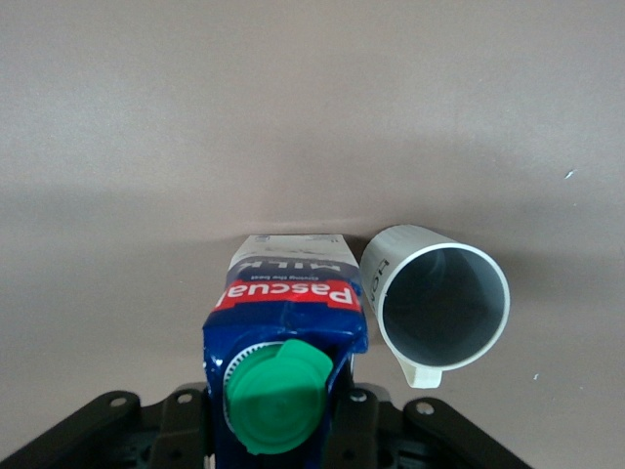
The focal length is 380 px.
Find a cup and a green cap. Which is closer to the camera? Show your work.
Cup: at (437, 292), depth ≈ 30.7 cm
Green cap: at (276, 393), depth ≈ 11.1 cm
Comparison: 11.1 < 30.7
Answer: green cap
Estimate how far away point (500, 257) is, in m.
0.323
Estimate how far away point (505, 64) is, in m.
0.293
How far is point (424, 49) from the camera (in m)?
0.289
